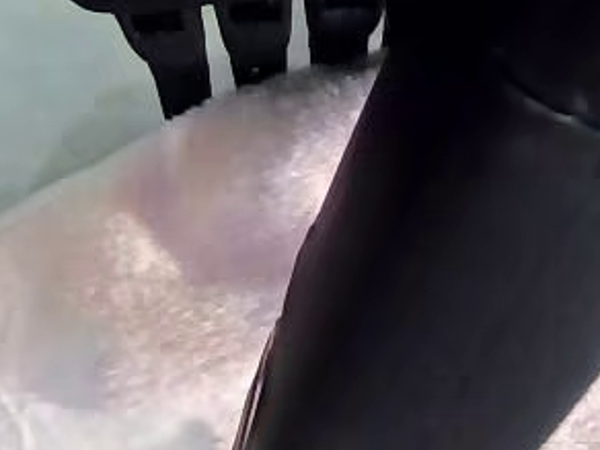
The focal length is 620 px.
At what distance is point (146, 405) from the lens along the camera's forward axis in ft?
0.610

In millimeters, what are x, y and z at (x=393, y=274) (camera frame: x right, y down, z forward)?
(10, 5, 63)

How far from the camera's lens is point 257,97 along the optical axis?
141mm

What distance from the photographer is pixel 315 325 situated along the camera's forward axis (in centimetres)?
7.6

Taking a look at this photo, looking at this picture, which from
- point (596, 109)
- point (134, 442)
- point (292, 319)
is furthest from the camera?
point (134, 442)

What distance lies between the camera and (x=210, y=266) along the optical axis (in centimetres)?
16.2

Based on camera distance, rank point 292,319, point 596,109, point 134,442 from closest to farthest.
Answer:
point 596,109
point 292,319
point 134,442

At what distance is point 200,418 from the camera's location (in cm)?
18.3

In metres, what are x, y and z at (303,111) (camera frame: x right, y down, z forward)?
(0.001, -0.025, 0.135)

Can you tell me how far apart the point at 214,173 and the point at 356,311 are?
89mm

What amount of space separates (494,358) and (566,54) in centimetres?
3.2

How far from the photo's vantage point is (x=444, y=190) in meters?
0.056

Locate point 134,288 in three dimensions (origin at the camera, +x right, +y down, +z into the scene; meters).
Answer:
(-0.045, 0.017, 0.172)

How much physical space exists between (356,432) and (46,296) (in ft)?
0.446

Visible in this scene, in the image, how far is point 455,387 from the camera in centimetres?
6.8

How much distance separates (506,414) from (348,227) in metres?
0.027

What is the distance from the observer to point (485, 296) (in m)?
0.060

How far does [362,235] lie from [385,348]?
0.040ft

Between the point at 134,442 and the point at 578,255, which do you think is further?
the point at 134,442

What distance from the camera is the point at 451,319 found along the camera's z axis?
0.206 ft

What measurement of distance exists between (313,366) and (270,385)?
0.014m
